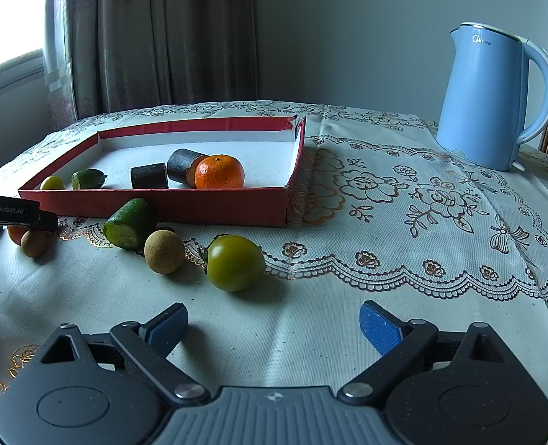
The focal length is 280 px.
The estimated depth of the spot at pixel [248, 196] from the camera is 20.4 centimeters.
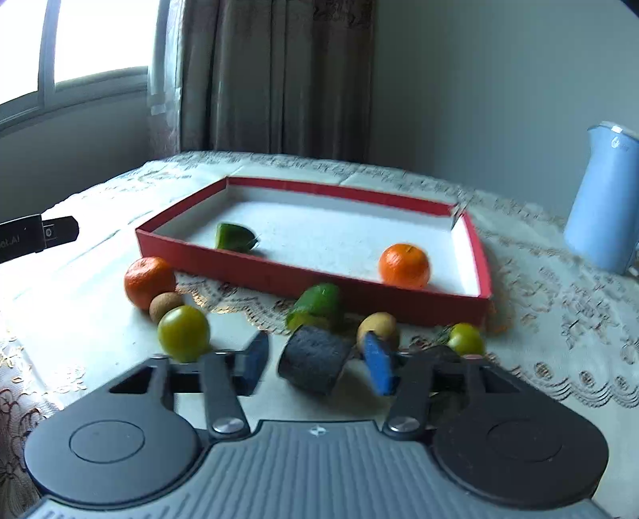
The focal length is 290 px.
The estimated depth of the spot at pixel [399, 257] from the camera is 22.9 centimeters.
